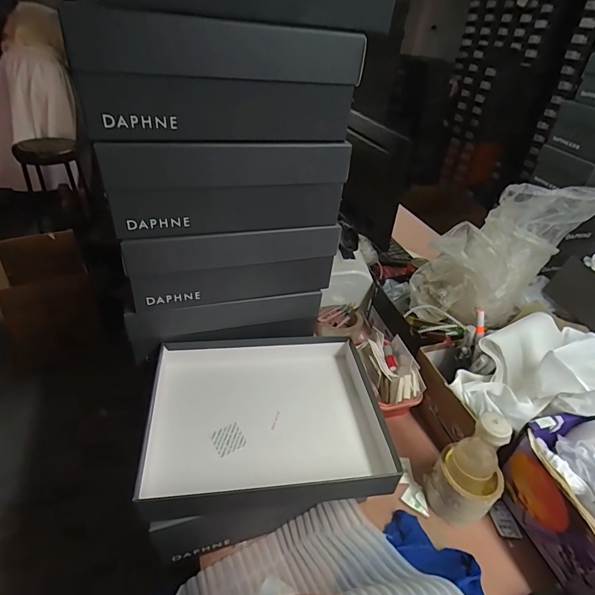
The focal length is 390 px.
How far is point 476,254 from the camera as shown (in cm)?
76.1

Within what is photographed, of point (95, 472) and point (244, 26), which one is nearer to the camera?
point (244, 26)

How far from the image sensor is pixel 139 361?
1.948 ft

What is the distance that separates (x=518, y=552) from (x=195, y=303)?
579 millimetres

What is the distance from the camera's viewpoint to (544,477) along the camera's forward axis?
1.674ft

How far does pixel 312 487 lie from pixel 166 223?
35.8 cm

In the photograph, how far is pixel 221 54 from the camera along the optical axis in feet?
1.555

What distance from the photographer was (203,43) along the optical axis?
449 mm

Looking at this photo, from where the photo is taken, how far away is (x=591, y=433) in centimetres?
53.7

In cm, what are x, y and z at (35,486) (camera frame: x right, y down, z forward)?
(-81.5, 58.7, 119.9)

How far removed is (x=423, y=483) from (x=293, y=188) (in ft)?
1.625

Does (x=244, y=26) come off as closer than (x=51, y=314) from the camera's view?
Yes

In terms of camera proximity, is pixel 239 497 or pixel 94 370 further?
pixel 94 370

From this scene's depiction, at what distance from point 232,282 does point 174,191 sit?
15.7cm

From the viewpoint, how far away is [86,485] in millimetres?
1233

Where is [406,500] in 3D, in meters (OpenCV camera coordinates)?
(0.166, 0.311, 0.592)

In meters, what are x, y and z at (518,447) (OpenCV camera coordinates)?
(0.317, 0.214, 0.555)

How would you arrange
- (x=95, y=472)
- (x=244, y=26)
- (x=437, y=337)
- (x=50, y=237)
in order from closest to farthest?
(x=244, y=26) < (x=437, y=337) < (x=95, y=472) < (x=50, y=237)

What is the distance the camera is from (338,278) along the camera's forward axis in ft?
2.859

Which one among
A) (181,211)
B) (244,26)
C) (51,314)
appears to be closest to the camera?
(244,26)

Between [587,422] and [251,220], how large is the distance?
0.554m

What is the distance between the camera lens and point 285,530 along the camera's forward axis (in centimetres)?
53.0

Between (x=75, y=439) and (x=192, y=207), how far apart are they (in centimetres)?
120.5
